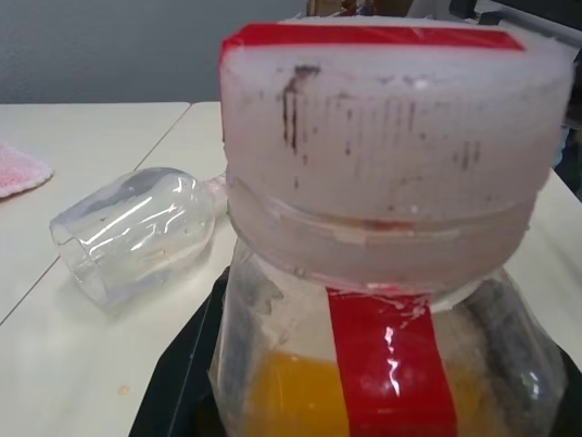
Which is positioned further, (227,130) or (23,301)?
(23,301)

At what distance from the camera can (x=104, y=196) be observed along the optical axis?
257 mm

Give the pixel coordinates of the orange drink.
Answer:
(288, 417)

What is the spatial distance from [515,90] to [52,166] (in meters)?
0.485

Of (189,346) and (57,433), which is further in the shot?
(57,433)

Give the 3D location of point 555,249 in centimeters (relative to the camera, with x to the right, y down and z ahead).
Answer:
(18.7, 2.2, 29.5)

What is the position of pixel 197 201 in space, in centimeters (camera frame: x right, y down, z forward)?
(-6.1, -1.1, 28.1)

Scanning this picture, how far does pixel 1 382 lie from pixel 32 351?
0.82 inches

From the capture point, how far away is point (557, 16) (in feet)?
0.285

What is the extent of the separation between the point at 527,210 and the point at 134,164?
17.06 inches

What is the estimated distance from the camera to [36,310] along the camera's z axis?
0.889 feet

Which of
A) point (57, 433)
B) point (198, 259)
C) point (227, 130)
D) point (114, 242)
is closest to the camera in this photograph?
point (227, 130)

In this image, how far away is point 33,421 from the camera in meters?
0.205

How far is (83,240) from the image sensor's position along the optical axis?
23.3 centimetres

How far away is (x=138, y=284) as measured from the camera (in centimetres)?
26.8

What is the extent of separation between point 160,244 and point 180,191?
0.035 m

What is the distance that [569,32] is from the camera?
8.5 cm

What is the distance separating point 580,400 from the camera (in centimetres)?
6.2
